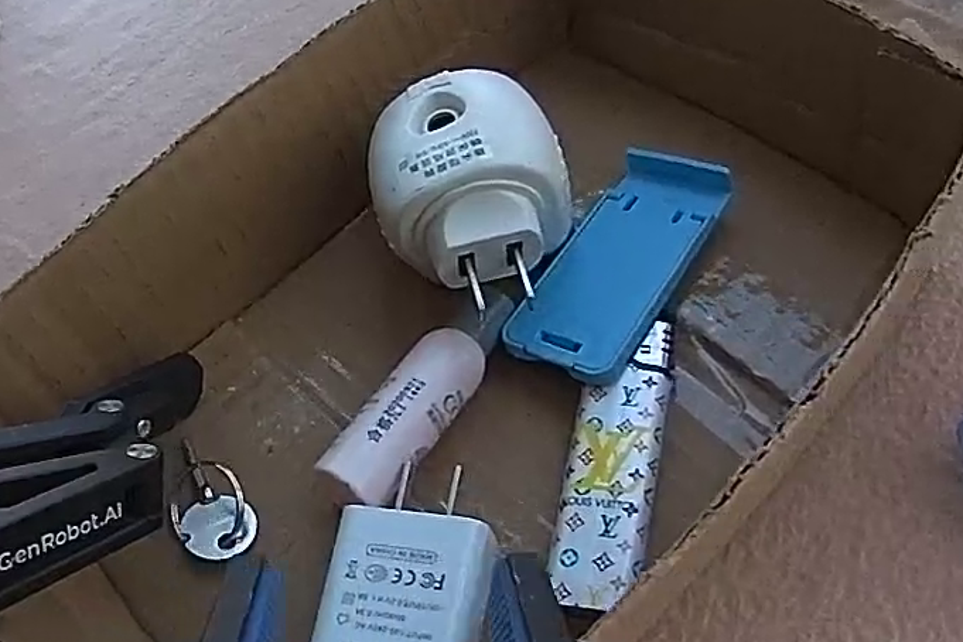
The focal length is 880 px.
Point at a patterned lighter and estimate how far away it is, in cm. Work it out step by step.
Location: (614, 475)
Opposite edges: (568, 458), (659, 473)
Apparent size = √((659 − 568)² + (473 − 458)²) = 92 px
True size ≈ 2.2 cm
Depth = focal length × true size / apparent size = 880 × 2.2 / 92 = 21.0 cm
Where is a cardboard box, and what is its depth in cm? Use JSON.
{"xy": [805, 417], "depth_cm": 15.4}
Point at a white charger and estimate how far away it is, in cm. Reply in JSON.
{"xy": [400, 617], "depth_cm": 18.2}
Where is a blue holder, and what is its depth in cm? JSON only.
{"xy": [618, 262], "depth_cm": 23.4}
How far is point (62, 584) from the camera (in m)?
0.218
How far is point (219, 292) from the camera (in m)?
0.268
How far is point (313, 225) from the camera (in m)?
0.278
